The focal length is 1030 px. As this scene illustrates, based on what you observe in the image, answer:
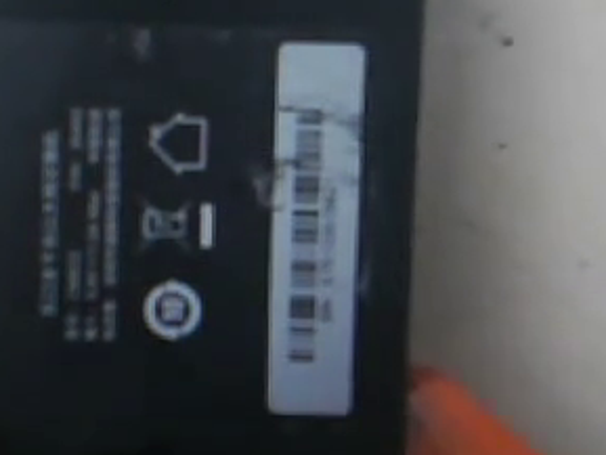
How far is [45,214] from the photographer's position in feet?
0.358

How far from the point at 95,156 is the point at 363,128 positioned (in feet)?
0.095

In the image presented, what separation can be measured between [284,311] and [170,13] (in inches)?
1.36

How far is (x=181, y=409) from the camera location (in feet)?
0.374

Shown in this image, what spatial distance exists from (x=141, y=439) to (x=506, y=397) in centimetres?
5.6

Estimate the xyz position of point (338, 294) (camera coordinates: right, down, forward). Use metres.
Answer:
(0.004, 0.007, 0.115)

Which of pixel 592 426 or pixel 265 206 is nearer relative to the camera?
pixel 265 206

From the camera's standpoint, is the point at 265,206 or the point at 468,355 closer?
the point at 265,206

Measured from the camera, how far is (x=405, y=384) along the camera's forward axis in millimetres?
117

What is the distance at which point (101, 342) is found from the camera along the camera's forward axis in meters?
0.112

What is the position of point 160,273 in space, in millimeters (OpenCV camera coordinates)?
(-16, 5, 112)

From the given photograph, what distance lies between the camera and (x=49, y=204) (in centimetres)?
10.9

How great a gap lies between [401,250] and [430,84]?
0.031 metres

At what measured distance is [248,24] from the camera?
10.8 cm

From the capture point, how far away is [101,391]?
0.113 meters

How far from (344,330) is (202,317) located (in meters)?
0.016

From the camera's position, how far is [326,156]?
113 millimetres

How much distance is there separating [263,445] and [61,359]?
0.079 feet

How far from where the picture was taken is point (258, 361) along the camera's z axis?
115 mm

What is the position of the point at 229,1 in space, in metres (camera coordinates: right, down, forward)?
(-0.008, -0.024, 0.108)

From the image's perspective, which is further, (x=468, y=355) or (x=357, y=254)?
(x=468, y=355)
